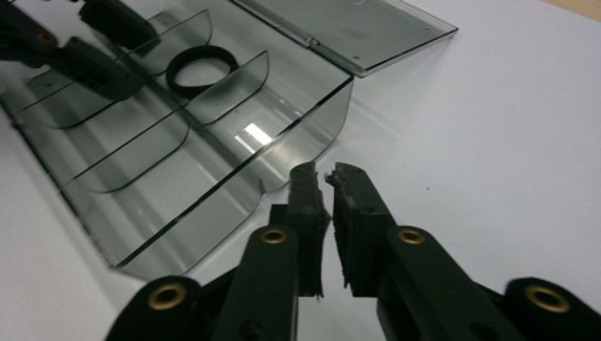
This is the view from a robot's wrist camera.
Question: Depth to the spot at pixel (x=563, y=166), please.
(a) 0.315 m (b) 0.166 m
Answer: (b)

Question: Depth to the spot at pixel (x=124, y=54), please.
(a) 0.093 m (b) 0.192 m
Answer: (b)

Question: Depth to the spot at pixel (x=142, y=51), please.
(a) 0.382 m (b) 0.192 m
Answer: (b)

